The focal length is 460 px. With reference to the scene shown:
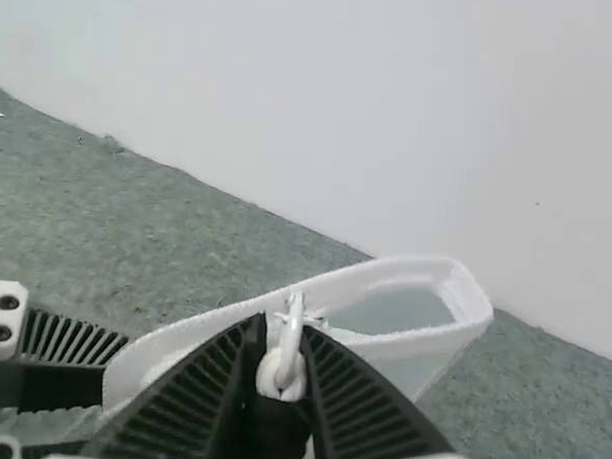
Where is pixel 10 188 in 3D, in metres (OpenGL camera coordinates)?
(-0.325, 0.045, -0.515)

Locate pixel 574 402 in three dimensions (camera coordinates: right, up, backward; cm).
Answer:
(24.6, -15.9, -42.3)

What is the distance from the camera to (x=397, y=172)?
1.785ft

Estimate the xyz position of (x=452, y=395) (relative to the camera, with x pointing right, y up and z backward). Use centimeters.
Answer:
(12.7, -14.4, -40.2)

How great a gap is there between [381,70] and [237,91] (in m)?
0.188

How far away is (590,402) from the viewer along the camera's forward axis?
1.402 feet

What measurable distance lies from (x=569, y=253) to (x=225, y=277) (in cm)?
37.4

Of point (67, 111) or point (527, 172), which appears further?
point (67, 111)

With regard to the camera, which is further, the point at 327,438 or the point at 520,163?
the point at 520,163

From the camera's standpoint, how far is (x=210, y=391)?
0.319 ft

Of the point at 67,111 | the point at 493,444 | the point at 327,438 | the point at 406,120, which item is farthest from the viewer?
the point at 67,111

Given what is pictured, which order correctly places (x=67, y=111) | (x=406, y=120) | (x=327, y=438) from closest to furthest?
(x=327, y=438), (x=406, y=120), (x=67, y=111)

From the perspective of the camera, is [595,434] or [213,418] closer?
[213,418]

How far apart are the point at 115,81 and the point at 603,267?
65.0 cm

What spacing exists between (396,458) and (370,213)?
1.712ft

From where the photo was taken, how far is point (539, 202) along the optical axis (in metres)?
0.496

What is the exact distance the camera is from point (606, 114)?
43.8cm

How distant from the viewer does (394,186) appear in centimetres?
55.6

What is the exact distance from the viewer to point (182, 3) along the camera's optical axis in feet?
1.845

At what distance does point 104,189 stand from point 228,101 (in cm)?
18.7

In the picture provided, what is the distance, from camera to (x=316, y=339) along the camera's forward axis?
120mm

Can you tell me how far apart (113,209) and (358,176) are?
0.290m

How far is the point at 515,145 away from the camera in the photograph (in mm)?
481
